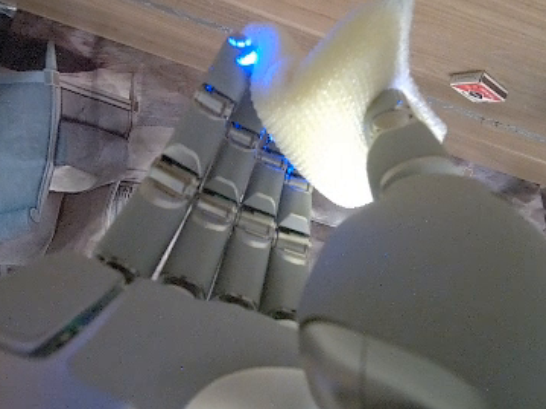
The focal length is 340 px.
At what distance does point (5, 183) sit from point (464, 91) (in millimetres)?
800

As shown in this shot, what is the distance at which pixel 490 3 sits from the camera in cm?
26.7

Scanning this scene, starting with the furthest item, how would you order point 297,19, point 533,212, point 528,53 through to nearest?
point 533,212, point 297,19, point 528,53

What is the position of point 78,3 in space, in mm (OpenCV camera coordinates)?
(-299, -283, 526)

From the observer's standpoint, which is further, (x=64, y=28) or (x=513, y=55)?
(x=64, y=28)

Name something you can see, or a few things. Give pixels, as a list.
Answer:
- sponge (341, 104)

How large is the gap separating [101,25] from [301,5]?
0.429 metres

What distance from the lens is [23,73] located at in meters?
0.651

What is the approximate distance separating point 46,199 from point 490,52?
79.6 centimetres

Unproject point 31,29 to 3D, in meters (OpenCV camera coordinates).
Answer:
(-0.470, -0.312, 0.662)

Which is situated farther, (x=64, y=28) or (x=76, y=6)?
(x=64, y=28)

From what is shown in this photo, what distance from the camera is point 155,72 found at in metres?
0.684

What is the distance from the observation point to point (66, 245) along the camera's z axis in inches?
27.05

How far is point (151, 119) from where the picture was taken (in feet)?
2.215

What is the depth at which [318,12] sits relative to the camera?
0.351 meters

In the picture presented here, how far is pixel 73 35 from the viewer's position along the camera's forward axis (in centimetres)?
67.0

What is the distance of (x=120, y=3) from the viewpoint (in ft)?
1.571

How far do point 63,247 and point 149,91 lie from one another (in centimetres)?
34.7
